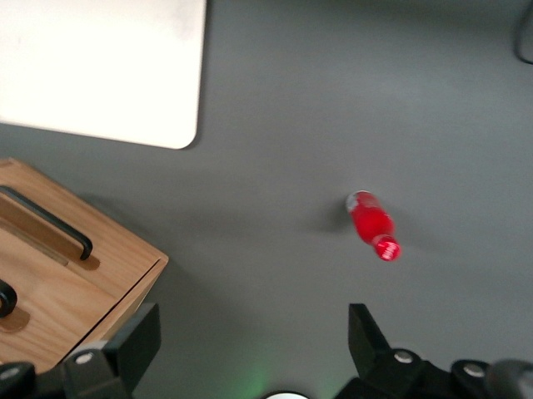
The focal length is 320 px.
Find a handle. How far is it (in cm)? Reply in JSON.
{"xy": [12, 193], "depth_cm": 46.8}
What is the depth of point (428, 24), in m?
0.481
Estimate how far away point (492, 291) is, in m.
0.599
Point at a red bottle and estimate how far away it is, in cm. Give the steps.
Location: (372, 222)
Opposite edges: (359, 235), (389, 216)
Size in pixels = √((389 − 359)² + (235 − 216)²) = 36 px
Physical size ≈ 5.2 cm
Distance = focal length × physical size / size in pixels = 320 × 5.2 / 36 = 46.2 cm
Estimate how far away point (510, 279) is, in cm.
59.0
